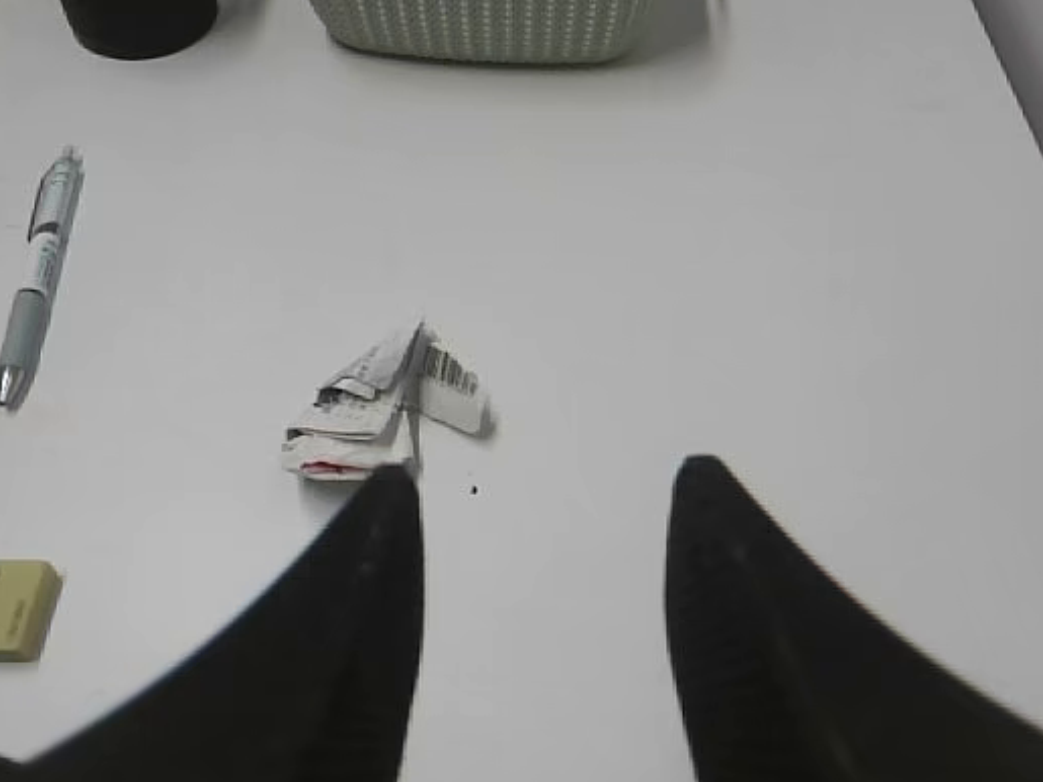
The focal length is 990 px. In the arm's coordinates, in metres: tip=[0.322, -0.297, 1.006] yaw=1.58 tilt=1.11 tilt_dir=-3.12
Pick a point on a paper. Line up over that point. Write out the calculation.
Paper: at (377, 408)
Where the gripper would land: below the image
Error right in the image ~ -0.064 m
Error up in the image ~ 0.153 m
Image right, in the arm's axes = (cos(yaw), sin(yaw)) = (cos(1.58), sin(1.58)) = (-0.009, 1.000)
Image up, in the arm's axes = (-sin(yaw), cos(yaw)) = (-1.000, -0.009)
Move = error right * image right + error up * image up = -0.064 * (-0.009, 1.000) + 0.153 * (-1.000, -0.009) = (-0.152, -0.065) m
New position = tip + move = (0.322, -0.297) + (-0.152, -0.065) = (0.170, -0.362) m
Length of the move = sqrt((-0.152)**2 + (-0.065)**2) = 0.165 m
Lined up already (within 0.02 m)? 0.165 >= 0.02, so no
